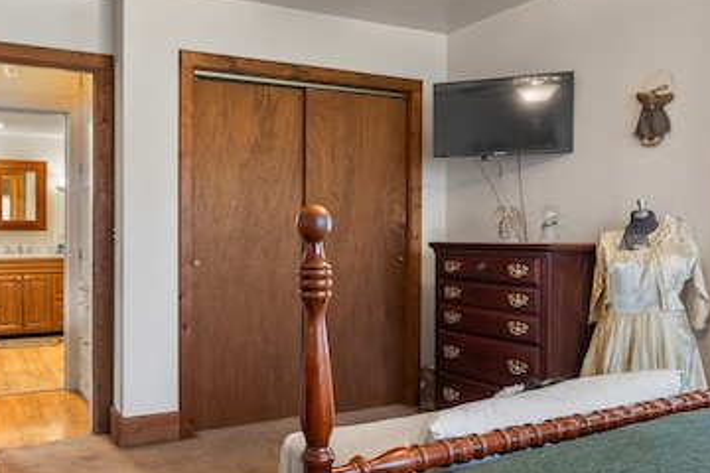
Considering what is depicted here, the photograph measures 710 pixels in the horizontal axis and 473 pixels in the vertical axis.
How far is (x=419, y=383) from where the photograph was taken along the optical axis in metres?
4.42

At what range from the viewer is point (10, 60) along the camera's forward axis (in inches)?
129

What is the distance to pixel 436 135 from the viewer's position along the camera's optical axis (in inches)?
160

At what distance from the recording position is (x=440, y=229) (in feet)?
15.1

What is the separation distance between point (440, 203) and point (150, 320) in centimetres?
219

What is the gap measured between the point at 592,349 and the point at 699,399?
150 centimetres

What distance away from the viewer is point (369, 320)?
4288 millimetres

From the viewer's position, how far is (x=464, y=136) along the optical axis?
400 centimetres

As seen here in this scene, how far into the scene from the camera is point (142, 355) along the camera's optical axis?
3.37 meters

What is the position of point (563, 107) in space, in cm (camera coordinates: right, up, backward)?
(110, 69, -377)

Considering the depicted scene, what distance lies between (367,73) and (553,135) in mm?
1233

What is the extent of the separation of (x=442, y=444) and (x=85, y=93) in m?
3.96

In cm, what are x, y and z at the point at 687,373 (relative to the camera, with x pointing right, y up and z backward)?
(142, -60, -299)

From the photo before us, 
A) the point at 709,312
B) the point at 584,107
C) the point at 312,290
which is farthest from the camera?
the point at 584,107

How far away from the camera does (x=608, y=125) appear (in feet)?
12.0

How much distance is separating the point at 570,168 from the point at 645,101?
54 centimetres

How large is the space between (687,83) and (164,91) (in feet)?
8.49

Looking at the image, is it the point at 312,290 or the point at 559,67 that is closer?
the point at 312,290

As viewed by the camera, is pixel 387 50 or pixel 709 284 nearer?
pixel 709 284

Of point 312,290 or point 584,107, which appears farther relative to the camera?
point 584,107

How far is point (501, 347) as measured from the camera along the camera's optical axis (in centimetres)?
339

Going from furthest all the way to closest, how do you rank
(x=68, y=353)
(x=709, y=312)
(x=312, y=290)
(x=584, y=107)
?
(x=68, y=353)
(x=584, y=107)
(x=709, y=312)
(x=312, y=290)

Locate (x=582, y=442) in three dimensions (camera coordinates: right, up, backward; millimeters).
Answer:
(431, -399, -1287)
